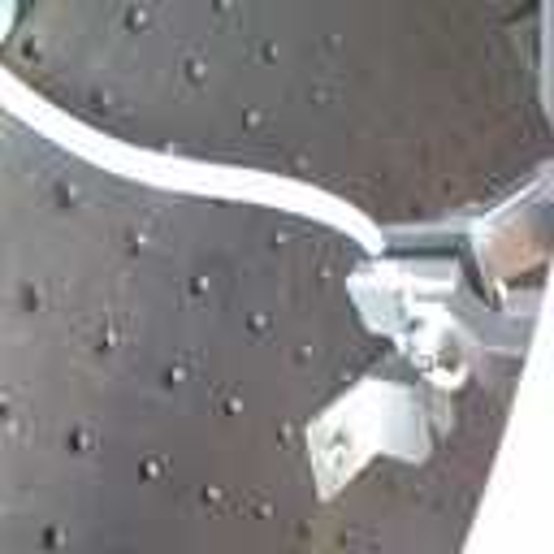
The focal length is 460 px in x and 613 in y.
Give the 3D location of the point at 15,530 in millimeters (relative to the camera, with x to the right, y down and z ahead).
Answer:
(-80, 58, 120)

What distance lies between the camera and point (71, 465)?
132 mm

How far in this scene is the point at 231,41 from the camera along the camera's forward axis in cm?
16.8

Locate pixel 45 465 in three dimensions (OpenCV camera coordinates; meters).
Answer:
(-0.071, 0.043, 0.127)

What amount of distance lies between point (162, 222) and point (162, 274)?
0.013m

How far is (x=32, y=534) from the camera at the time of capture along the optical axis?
0.123 m

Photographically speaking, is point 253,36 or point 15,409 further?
point 253,36

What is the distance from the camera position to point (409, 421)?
18.6cm

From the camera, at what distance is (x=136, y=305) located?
5.75 inches

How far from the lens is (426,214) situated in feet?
0.776

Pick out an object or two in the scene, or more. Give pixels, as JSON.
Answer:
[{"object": "thin white cable", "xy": [196, 179]}]

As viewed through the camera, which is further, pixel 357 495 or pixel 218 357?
pixel 357 495

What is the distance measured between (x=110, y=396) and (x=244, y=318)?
0.177 ft

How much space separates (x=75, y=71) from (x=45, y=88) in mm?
11

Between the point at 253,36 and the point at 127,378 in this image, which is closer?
the point at 127,378

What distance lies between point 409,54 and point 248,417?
0.167 meters

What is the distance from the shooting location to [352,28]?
0.207 meters

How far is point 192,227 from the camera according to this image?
158 millimetres
